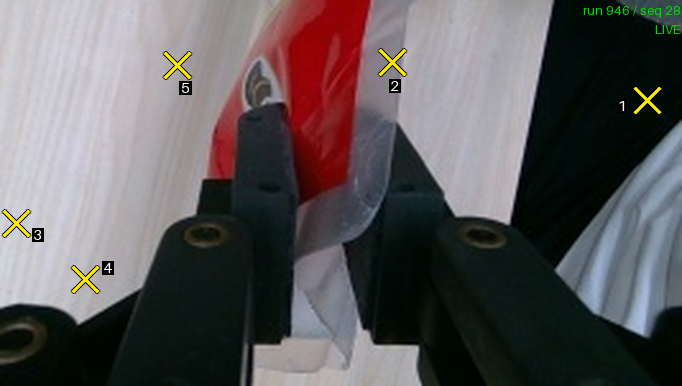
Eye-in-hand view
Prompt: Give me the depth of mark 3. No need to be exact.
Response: Approximately 335 millimetres

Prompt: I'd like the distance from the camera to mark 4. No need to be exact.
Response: Approximately 340 millimetres

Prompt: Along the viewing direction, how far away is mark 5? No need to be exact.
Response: Approximately 350 millimetres

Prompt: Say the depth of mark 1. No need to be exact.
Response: Approximately 463 millimetres

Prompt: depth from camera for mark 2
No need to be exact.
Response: Approximately 91 millimetres

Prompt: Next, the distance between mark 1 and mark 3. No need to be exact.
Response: Approximately 475 millimetres

